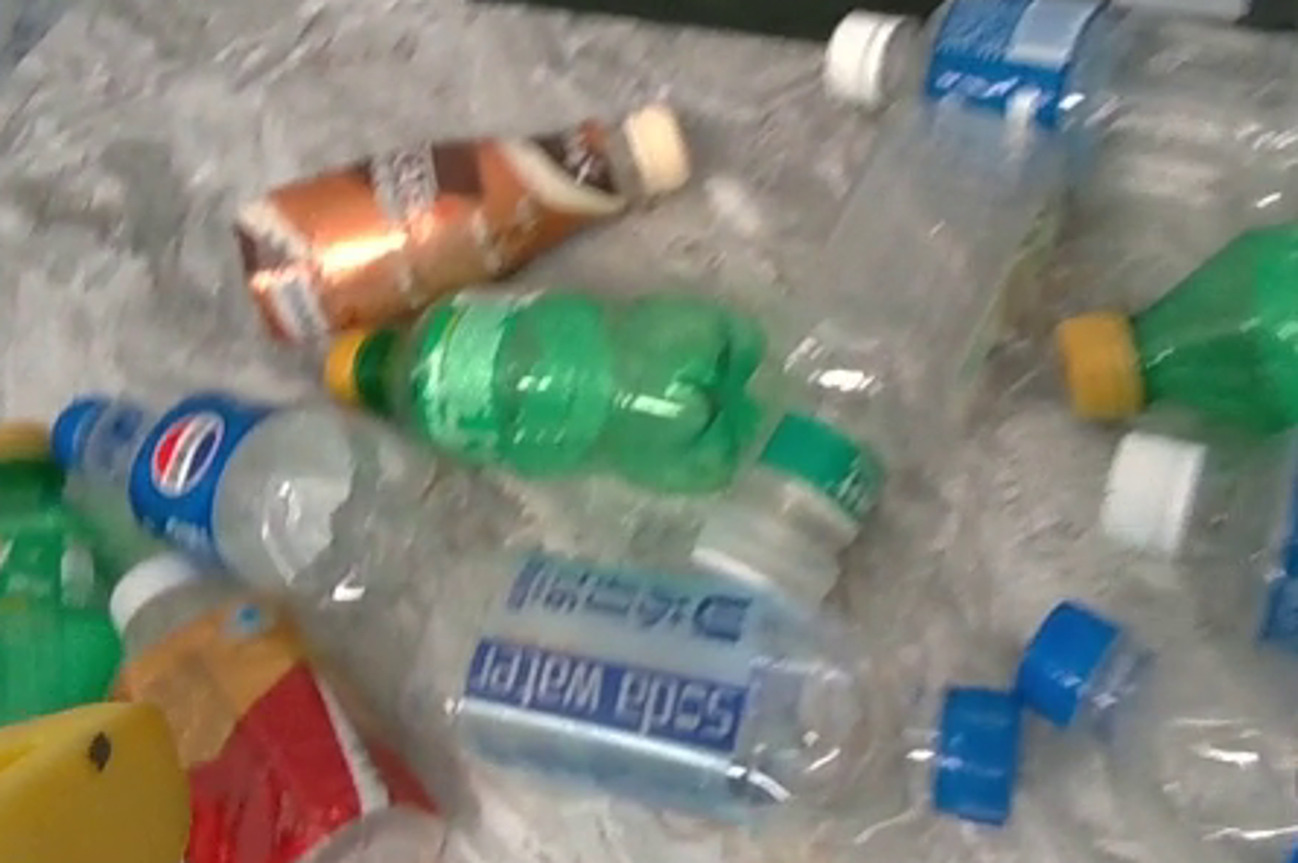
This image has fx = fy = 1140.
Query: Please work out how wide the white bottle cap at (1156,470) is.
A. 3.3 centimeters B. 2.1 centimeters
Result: B.
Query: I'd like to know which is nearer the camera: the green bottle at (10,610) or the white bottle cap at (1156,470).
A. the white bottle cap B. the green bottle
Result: A.
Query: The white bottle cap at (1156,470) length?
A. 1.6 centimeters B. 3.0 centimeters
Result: B.
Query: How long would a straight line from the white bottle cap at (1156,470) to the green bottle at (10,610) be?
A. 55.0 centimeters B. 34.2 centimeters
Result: B.
